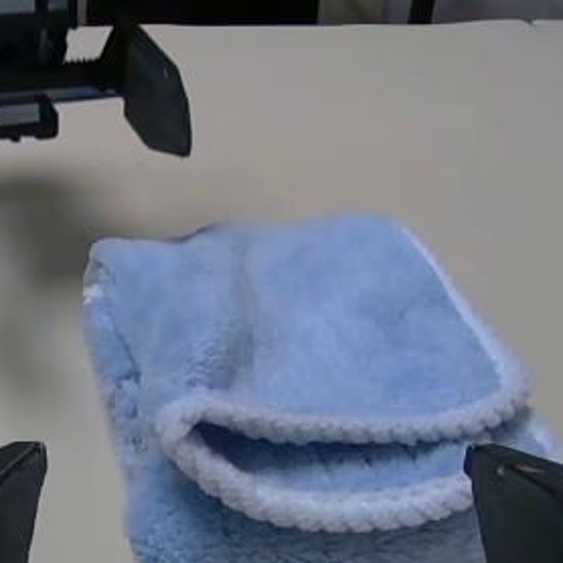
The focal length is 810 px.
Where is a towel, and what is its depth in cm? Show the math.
Pixel: (282, 325)
Edges: (112, 434), (527, 382)
Size in pixels = √((527 - 112)² + (434 - 382)²) = 418 px
True size ≈ 11.7 cm
Depth = focal length × true size / size in pixels = 810 × 11.7 / 418 = 22.7 cm
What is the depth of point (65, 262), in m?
0.350
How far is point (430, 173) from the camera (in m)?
0.454
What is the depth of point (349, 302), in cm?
25.7
